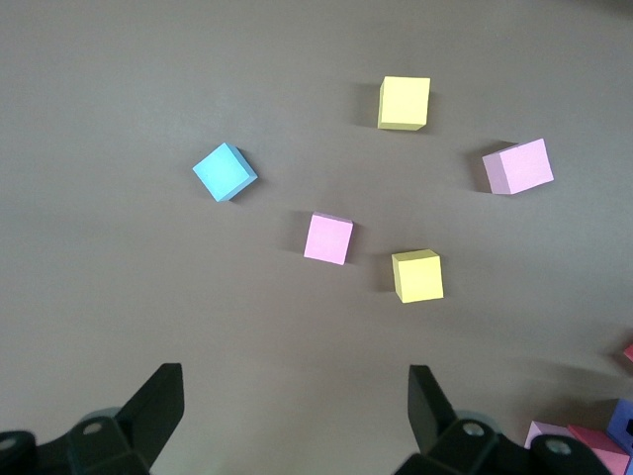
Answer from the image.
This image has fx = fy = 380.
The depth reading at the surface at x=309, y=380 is 0.65 m.
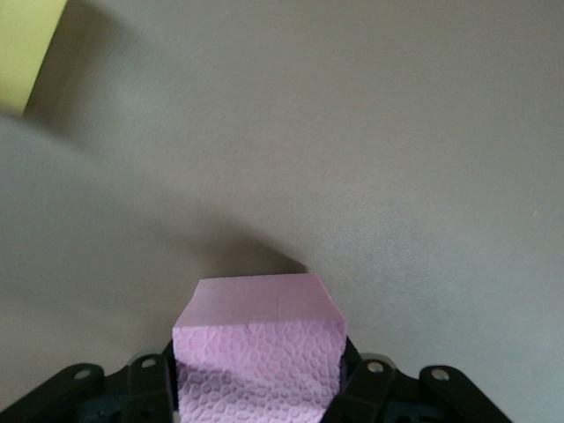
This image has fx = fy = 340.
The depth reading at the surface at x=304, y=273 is 0.18 m.
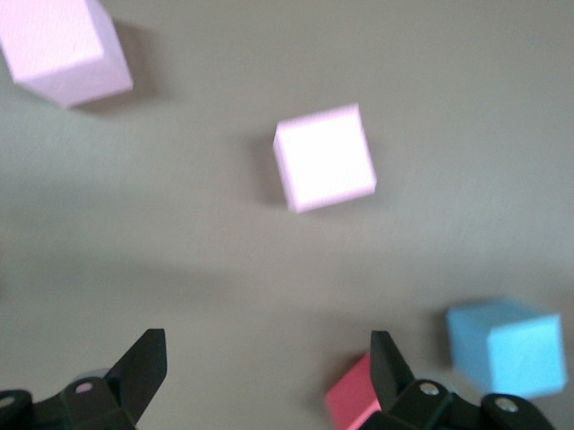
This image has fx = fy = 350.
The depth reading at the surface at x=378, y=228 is 0.32 m.
